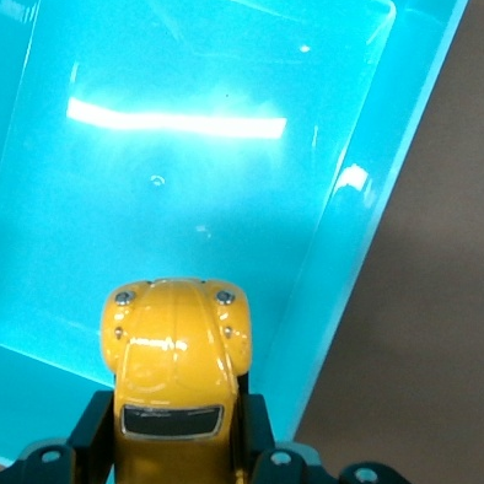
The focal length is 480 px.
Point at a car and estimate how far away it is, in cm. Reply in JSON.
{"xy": [173, 361], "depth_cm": 14.1}
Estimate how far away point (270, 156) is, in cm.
30.9
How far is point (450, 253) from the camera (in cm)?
30.6
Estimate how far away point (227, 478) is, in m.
0.140
